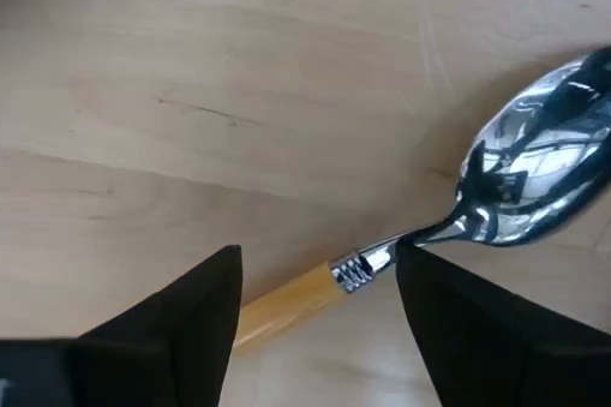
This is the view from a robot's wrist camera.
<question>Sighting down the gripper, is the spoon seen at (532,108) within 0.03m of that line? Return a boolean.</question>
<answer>False</answer>
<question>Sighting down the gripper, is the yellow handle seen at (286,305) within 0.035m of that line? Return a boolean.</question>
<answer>True</answer>
